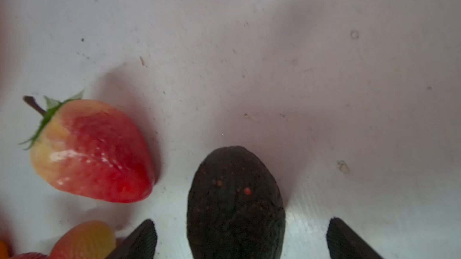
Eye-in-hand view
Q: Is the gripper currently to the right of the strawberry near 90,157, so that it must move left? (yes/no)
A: yes
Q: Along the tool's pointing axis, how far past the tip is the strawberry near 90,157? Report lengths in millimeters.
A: 31
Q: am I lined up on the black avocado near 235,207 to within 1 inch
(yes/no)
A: yes
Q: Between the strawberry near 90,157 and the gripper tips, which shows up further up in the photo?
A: the strawberry near 90,157
